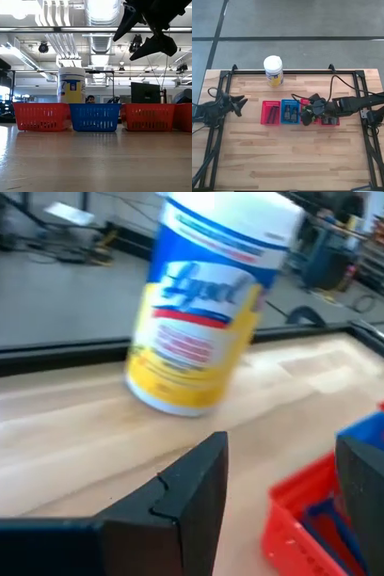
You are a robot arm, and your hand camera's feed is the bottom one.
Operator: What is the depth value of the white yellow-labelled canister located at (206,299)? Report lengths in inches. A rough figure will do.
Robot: 12 in
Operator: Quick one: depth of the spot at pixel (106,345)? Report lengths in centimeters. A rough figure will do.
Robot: 44 cm
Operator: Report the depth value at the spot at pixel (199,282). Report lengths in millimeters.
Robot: 294 mm
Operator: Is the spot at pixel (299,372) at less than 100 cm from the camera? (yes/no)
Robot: yes
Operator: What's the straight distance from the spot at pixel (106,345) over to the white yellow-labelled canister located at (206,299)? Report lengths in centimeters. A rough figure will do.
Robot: 18 cm
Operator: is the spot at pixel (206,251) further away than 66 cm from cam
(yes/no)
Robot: no
